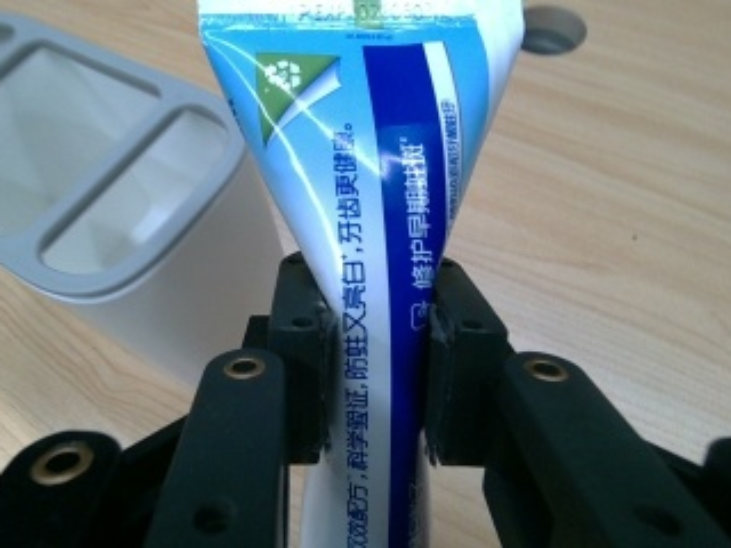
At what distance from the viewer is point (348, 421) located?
0.09 metres

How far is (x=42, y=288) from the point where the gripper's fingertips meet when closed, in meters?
0.09

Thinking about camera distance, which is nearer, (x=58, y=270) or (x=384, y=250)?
(x=384, y=250)

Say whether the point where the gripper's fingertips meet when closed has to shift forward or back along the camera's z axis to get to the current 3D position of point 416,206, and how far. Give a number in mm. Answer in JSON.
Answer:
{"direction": "back", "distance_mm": 30}

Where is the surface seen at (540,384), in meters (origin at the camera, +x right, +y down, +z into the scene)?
(0.024, 0.015, 0.071)

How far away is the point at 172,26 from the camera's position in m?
0.35

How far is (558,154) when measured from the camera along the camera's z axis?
27.5cm

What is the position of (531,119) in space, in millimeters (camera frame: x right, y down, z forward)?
(93, -87, 287)

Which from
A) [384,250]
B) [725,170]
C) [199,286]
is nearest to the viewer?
[384,250]

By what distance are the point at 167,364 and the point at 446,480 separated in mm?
119

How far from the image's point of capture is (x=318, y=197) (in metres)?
0.08

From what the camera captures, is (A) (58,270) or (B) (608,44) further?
(B) (608,44)

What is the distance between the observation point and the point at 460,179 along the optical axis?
0.09 metres

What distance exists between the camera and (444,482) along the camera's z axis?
202 millimetres

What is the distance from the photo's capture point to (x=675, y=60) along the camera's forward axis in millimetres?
302

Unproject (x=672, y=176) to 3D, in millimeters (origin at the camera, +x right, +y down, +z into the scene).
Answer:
(156, -49, 265)

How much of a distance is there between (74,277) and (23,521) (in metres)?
0.09

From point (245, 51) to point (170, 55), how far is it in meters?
0.30

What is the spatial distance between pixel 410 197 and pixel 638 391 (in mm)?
180

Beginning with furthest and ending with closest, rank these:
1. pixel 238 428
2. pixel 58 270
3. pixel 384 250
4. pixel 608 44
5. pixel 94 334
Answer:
pixel 608 44, pixel 94 334, pixel 58 270, pixel 384 250, pixel 238 428

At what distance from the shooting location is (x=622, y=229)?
25.2 cm

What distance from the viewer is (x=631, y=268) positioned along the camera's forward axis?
24.2 centimetres

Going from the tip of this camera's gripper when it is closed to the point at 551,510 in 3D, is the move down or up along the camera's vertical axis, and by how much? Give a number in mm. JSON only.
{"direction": "down", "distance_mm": 21}

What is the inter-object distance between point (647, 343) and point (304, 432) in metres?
0.20

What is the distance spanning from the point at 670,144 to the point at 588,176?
0.161 feet

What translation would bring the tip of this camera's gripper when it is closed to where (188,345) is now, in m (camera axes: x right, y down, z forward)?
(-0.061, 0.018, 0.054)

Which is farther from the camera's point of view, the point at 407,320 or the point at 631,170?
the point at 631,170
